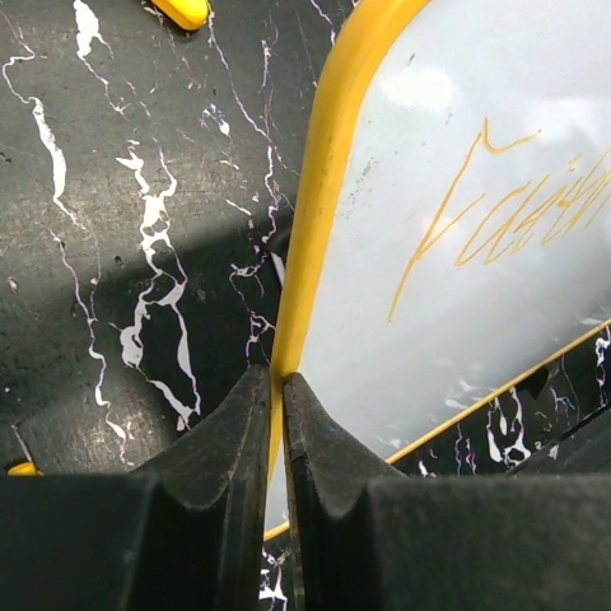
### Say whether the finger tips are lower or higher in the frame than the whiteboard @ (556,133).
In the frame, the finger tips appear lower than the whiteboard @ (556,133).

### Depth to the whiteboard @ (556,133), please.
13.0 cm or so.

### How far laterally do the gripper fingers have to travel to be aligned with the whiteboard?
My estimate is 6.8 cm right.

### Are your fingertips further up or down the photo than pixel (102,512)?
The fingertips are further up in the photo.

